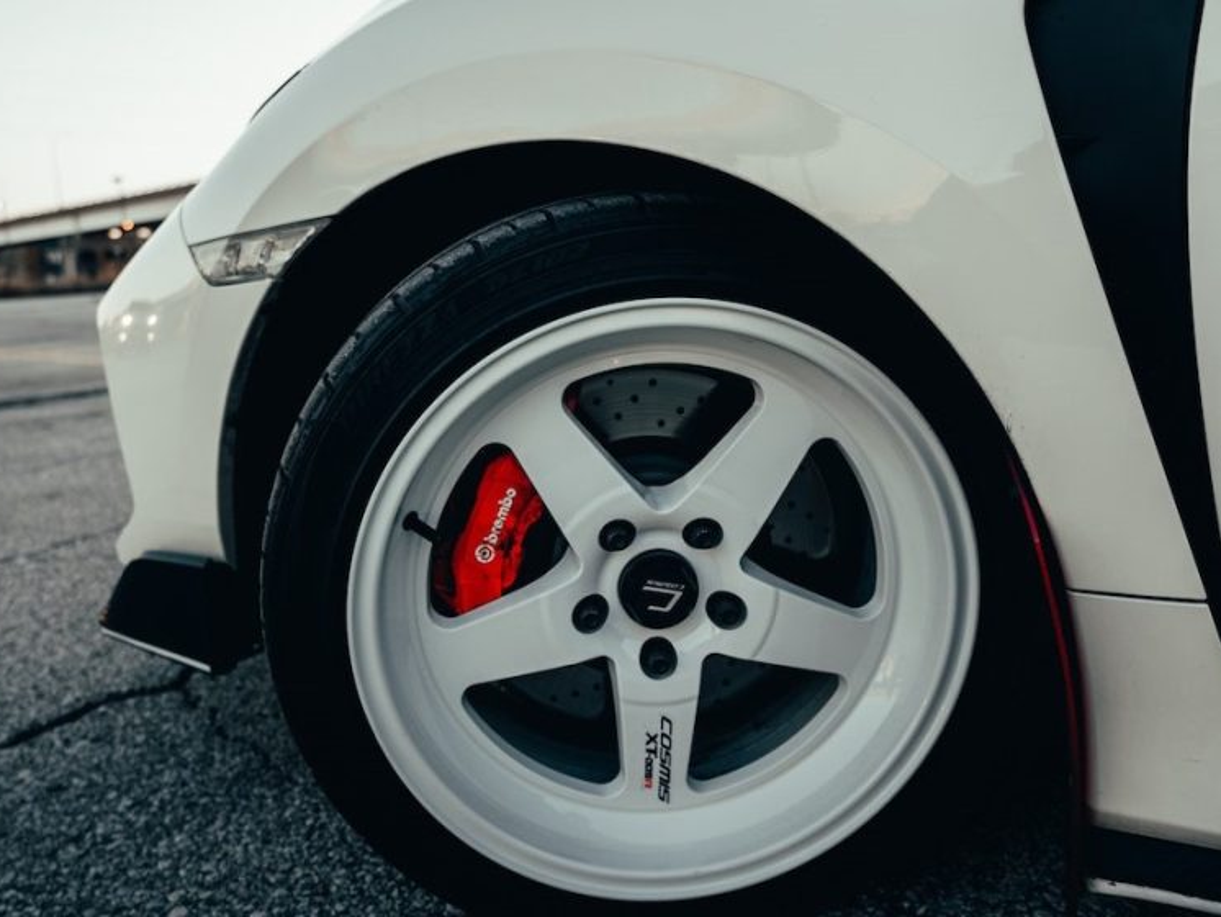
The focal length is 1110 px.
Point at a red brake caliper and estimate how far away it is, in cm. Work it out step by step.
Pixel: (490, 537)
Edges: (460, 613), (518, 460)
Size in pixels = sqrt((518 - 460)^2 + (613 - 460)^2) = 164 px
Real size: about 12.6 cm
Depth = focal length * real size / size in pixels = 1110 * 12.6 / 164 = 85.3 cm
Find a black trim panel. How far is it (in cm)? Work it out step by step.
Pixel: (182, 611)
Edges: (113, 591), (257, 636)
Size in pixels = sqrt((257 - 113)^2 + (636 - 591)^2) = 151 px
Real size: about 12.6 cm
Depth = focal length * real size / size in pixels = 1110 * 12.6 / 151 = 92.6 cm
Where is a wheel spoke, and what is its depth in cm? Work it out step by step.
Pixel: (511, 636)
Edges: (429, 667), (581, 595)
Size in pixels = sqrt((581 - 429)^2 + (667 - 595)^2) = 168 px
Real size: about 12.6 cm
Depth = focal length * real size / size in pixels = 1110 * 12.6 / 168 = 83.2 cm
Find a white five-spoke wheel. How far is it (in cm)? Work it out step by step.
Pixel: (662, 713)
Edges: (380, 739), (953, 475)
Size in pixels = sqrt((953 - 380)^2 + (739 - 475)^2) = 631 px
Real size: about 46.1 cm
Depth = focal length * real size / size in pixels = 1110 * 46.1 / 631 = 81.1 cm
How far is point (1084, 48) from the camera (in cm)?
67.4
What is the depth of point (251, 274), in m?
0.87
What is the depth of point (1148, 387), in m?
0.68
